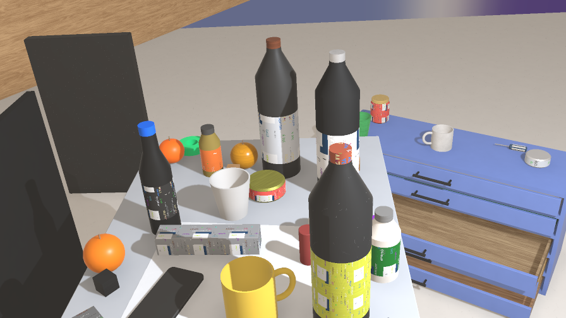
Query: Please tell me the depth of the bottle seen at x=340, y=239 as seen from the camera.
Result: 73.0 cm.
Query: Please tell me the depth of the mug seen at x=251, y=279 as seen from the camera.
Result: 89.5 cm.
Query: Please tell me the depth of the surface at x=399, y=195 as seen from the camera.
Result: 230.2 cm.
